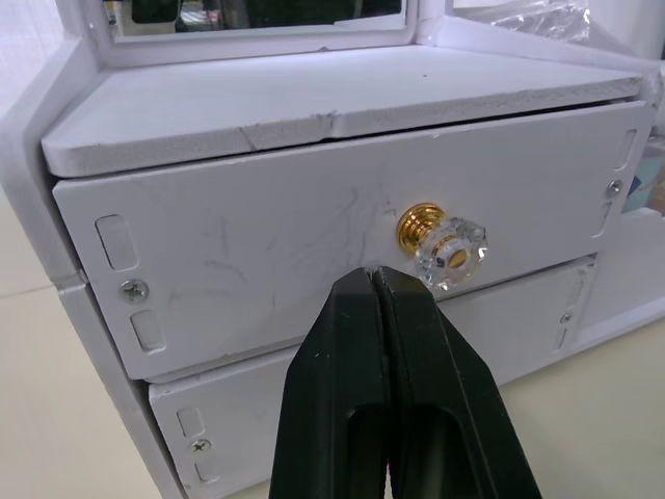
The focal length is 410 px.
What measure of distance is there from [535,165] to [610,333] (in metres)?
0.110

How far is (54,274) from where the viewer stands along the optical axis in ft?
0.258

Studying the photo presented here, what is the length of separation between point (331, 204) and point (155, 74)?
106 millimetres

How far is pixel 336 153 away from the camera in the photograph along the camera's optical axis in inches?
3.33

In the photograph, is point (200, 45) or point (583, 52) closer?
point (583, 52)

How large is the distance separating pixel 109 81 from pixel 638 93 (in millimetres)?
163

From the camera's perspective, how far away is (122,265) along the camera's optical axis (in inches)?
3.24

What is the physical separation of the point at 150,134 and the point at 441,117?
60 millimetres

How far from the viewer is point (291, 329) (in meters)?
0.103

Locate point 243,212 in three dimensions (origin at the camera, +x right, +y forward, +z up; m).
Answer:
(-0.019, 0.085, 0.007)

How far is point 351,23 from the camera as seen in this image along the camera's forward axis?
20.3 cm

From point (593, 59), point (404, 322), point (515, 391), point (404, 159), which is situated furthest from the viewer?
point (515, 391)

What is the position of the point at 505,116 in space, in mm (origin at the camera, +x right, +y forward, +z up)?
(42, 100, 31)

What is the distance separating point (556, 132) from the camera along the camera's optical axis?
10.4cm

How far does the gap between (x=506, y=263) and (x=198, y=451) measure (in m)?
0.106

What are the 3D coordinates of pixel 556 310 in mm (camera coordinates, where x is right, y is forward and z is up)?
(81, 149, -24)

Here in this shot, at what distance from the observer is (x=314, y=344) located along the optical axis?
0.071 metres

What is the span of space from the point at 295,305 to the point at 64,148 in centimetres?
5.7

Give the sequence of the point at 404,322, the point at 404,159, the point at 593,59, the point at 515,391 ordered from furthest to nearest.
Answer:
the point at 515,391 > the point at 593,59 > the point at 404,159 > the point at 404,322

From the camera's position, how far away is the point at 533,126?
0.100 meters

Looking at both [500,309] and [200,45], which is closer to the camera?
[500,309]

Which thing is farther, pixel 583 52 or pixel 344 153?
pixel 583 52

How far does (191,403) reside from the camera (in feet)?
0.352
